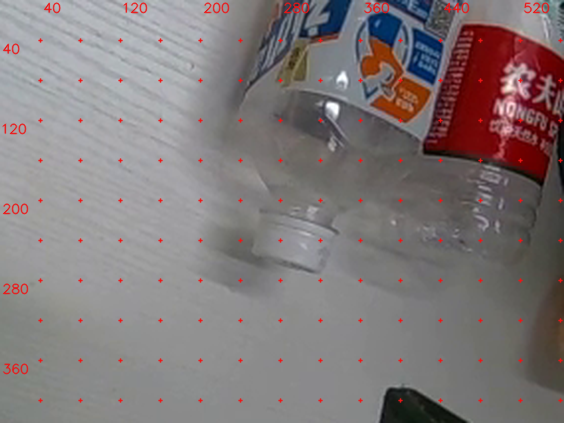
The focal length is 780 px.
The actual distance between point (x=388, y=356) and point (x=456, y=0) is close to 6.3 in.
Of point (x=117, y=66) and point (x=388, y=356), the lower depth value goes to point (x=117, y=66).
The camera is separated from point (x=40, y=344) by 11.7 in.
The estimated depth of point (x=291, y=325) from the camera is 13.7 in.
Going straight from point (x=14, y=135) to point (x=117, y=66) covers 2.0 in.
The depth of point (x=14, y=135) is 11.6 in.
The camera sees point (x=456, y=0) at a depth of 12.1 in.
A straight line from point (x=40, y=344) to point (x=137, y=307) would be 1.7 in long.
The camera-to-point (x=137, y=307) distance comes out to 12.4 in.
